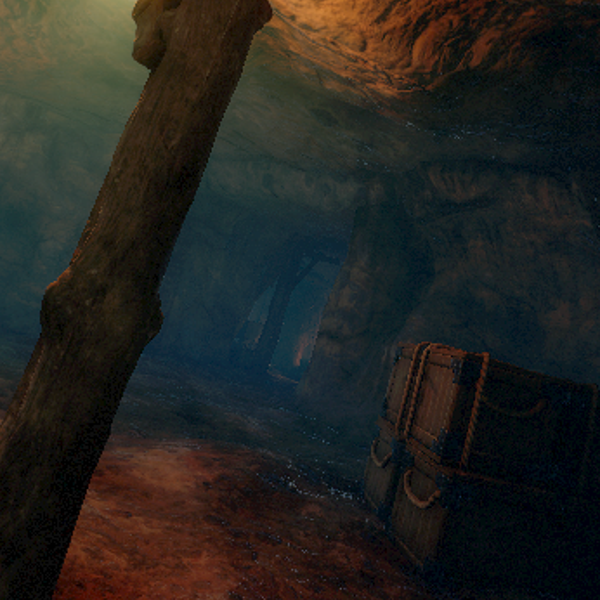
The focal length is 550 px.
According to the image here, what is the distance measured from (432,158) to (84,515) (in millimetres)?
7761

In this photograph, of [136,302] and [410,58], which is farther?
[410,58]

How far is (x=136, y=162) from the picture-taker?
2537 millimetres

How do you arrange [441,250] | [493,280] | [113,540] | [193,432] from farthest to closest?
[441,250] > [493,280] > [193,432] > [113,540]

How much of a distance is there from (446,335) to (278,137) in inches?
208

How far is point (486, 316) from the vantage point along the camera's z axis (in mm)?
10617

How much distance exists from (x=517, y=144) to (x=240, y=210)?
9.59 metres

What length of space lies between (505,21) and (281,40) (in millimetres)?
2970

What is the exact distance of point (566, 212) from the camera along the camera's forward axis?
828 cm

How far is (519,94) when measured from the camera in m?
6.16

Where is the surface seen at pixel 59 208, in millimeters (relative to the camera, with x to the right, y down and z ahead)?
(-5476, -2263, 13940)

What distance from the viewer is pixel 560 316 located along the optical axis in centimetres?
933

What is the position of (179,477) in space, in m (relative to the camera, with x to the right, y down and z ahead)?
(-0.96, 1.45, 5.20)

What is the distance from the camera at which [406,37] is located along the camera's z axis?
527 cm

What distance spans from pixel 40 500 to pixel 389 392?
14.5 ft

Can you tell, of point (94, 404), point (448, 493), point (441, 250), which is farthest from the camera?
point (441, 250)

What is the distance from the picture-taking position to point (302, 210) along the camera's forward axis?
46.8 feet

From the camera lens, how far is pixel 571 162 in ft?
25.5

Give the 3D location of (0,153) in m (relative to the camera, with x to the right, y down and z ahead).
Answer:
(-6.47, -3.37, 13.22)

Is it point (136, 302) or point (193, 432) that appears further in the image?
point (193, 432)

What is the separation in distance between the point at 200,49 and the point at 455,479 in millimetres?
3493

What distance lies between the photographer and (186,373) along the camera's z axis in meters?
12.9
